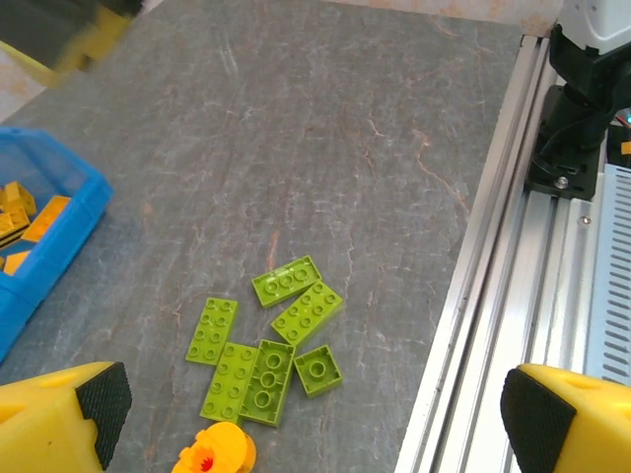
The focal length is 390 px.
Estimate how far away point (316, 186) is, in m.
0.470
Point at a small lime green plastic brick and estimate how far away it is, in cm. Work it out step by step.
Location: (290, 280)
Edges: (258, 295), (316, 267)
Size in the image = √((316 − 258)² + (295 − 267)²) = 64 px
Actual size ≈ 6.4 cm
Depth = focal length × actual size ÷ size in the image = 390 × 6.4 ÷ 64 = 39.0 cm
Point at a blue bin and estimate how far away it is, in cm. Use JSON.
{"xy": [34, 160], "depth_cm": 42.2}
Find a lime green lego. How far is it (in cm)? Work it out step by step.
Location: (268, 388)
Edges: (258, 421), (280, 343)
Size in the image = √((280 − 258)² + (421 − 343)²) = 81 px
Actual size ≈ 6.5 cm
Depth = focal length × actual size ÷ size in the image = 390 × 6.5 ÷ 81 = 31.3 cm
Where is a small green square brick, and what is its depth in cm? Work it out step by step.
Location: (316, 367)
Edges: (301, 379), (336, 363)
Size in the image = √((336 − 301)² + (379 − 363)²) = 38 px
Actual size ≈ 3.4 cm
Depth = focal length × actual size ÷ size in the image = 390 × 3.4 ÷ 38 = 34.9 cm
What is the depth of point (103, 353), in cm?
36.9
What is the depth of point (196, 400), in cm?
33.7
